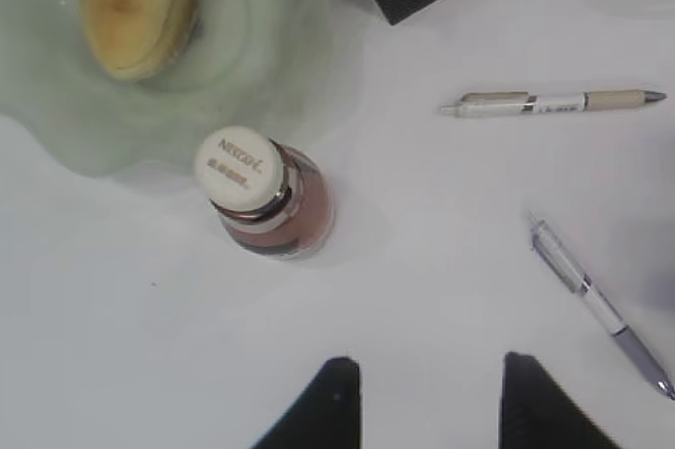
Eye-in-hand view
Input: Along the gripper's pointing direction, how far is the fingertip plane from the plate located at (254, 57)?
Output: Approx. 33.1 cm
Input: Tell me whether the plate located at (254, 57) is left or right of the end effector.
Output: Left
